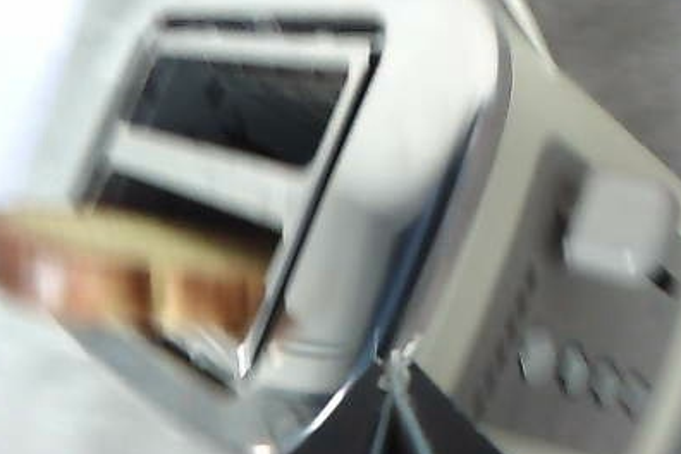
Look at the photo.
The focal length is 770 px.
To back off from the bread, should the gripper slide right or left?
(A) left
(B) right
B
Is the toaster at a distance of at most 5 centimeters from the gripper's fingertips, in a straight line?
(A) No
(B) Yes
A
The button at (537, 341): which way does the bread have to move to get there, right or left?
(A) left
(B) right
B
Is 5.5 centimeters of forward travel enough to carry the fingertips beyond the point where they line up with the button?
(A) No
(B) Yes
A
